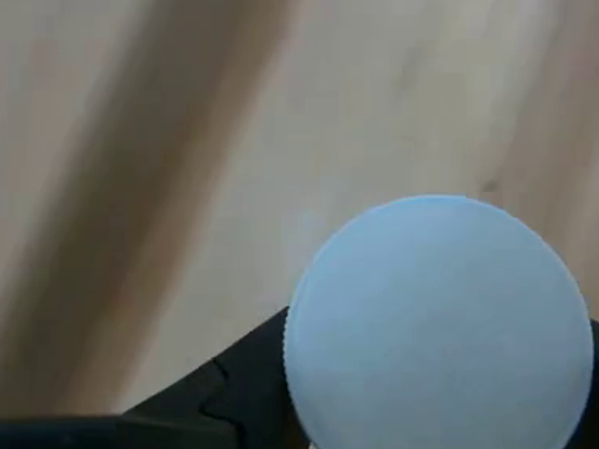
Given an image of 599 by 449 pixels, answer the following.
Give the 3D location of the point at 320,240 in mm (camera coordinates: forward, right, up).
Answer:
(190, 8, -6)

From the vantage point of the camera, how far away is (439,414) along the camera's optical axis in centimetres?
6.8

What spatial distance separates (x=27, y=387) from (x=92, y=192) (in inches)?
3.04

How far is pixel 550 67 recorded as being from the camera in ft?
0.59

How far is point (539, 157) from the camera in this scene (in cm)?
17.7

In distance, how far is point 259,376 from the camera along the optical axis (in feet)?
0.23

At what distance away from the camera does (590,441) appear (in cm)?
6.9

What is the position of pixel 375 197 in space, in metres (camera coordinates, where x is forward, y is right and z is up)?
(0.188, 0.029, 0.010)

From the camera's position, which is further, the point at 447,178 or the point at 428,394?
the point at 447,178

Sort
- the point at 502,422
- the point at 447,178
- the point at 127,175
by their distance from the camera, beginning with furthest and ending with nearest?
the point at 127,175 > the point at 447,178 > the point at 502,422

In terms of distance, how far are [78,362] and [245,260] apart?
0.07 m

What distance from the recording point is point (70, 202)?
21.5 cm

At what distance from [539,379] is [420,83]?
0.478 feet

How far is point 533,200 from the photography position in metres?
0.17

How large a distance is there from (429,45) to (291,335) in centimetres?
15.3

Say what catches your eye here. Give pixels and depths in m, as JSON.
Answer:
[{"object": "white cap", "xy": [442, 349], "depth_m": 0.070}]

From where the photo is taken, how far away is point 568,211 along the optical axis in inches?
6.77

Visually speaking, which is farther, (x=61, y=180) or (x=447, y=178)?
(x=61, y=180)
